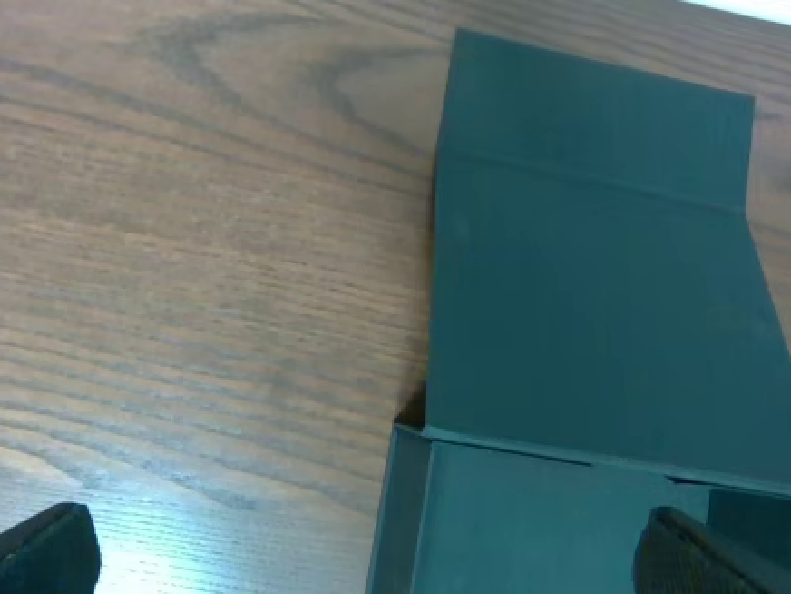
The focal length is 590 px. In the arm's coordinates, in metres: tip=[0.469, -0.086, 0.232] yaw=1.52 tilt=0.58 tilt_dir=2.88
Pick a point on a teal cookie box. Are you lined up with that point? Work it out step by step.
Teal cookie box: at (617, 409)
Going straight down, the gripper lands at: (302, 433)
Error right in the image ~ 0.143 m
Error up in the image ~ 0.016 m
Image right, in the arm's axes = (cos(yaw), sin(yaw)) = (cos(1.52), sin(1.52)) = (0.051, 0.999)
Image up, in the arm's axes = (-sin(yaw), cos(yaw)) = (-0.999, 0.051)
Move = error right * image right + error up * image up = 0.143 * (0.051, 0.999) + 0.016 * (-0.999, 0.051) = (-0.009, 0.144) m
New position = tip + move = (0.469, -0.086) + (-0.009, 0.144) = (0.460, 0.058) m
Distance to move = sqrt((-0.009)**2 + 0.144**2) = 0.144 m
Lined up (within 0.02 m)? 0.144 >= 0.02, so no
